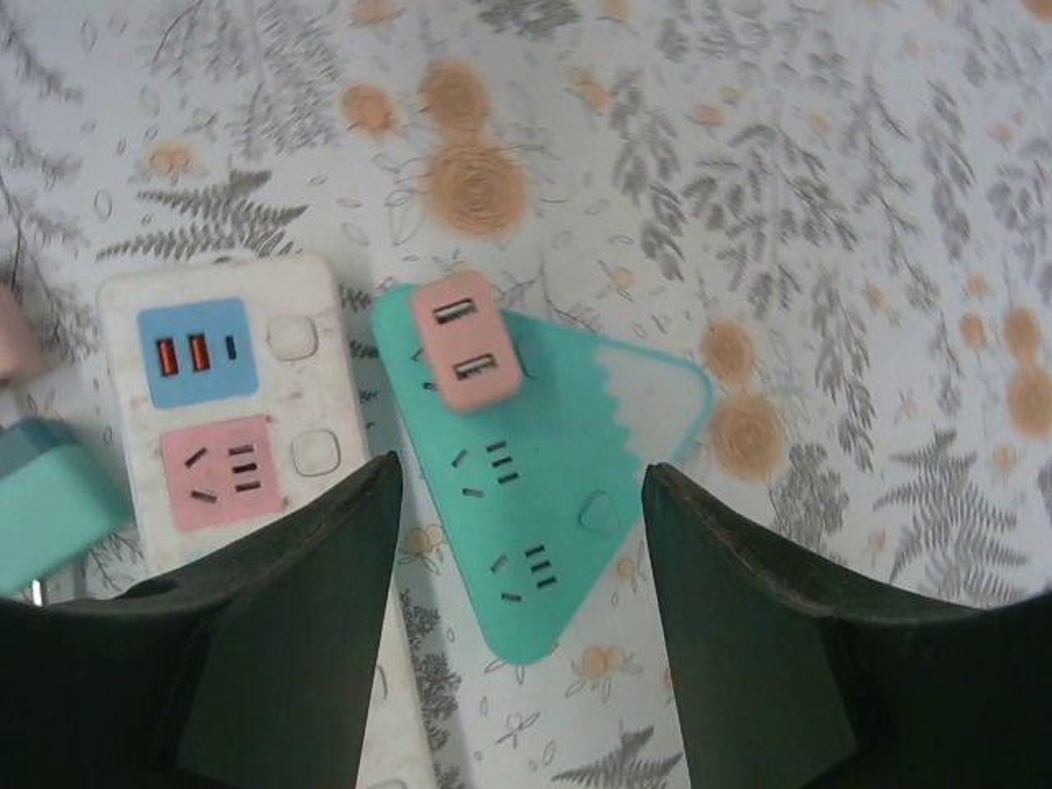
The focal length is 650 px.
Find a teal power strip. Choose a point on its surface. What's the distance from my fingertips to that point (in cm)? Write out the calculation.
Where the fingertips would meet: at (521, 475), depth ≈ 14.9 cm
Teal power strip: at (535, 475), depth ≈ 24.2 cm
Ahead = object depth - fingertip depth = 24.2 - 14.9 = 9.3 cm
Right of the fingertips ≈ 0.4 cm
Down from the fingertips ≈ 1.2 cm
Total distance = √(ahead² + right² + down²) = √(9.3² + 0.4² + 1.2²) = 9.4 cm
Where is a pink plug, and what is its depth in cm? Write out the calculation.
Pixel: (466, 341)
Edge pixels: (443, 280), (488, 405)
Size in the image = √((488 - 443)² + (405 - 280)²) = 133 px
Actual size ≈ 4.0 cm
Distance = focal length × actual size / size in the image = 650 × 4.0 / 133 = 19.5 cm
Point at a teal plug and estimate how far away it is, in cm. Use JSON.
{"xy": [59, 502], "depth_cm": 20.8}
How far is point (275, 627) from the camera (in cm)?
7.6
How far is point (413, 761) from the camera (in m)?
0.23
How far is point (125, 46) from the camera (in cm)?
25.0
